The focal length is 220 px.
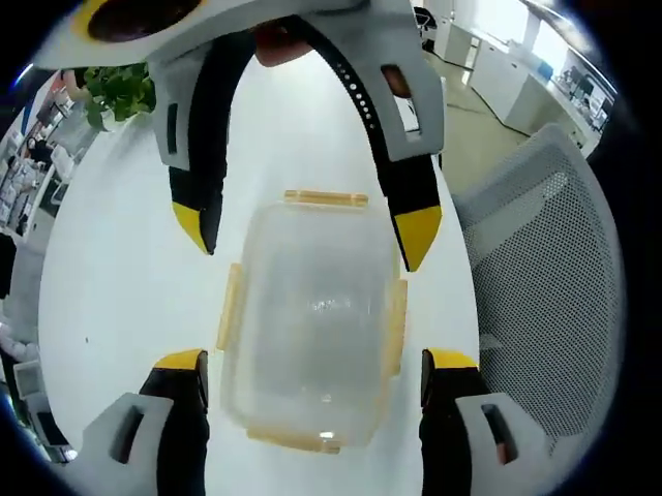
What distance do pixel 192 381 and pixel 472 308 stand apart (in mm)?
241

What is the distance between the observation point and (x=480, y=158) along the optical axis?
1279mm

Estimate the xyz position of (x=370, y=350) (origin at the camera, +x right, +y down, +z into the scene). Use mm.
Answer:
(42, 91, 181)

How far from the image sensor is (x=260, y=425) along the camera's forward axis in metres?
0.158

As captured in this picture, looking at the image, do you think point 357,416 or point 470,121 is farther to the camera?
point 470,121

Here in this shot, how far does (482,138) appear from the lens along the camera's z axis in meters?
1.357

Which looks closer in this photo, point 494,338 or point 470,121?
point 494,338

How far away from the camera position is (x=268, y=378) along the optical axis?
0.579 feet

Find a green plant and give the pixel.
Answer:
[122,91]

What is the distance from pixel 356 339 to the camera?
0.186 meters

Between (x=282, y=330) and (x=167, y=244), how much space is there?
0.191 m

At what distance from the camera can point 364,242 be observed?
217 millimetres

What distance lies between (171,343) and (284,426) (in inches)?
6.09

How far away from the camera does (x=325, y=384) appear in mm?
172

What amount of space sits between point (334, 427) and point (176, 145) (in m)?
0.241

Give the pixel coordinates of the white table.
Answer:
(114,300)

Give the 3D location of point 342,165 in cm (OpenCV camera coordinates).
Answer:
(2.2, -10.3, 25.2)

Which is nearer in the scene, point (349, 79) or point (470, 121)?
point (349, 79)

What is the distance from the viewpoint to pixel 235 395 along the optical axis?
0.558 ft
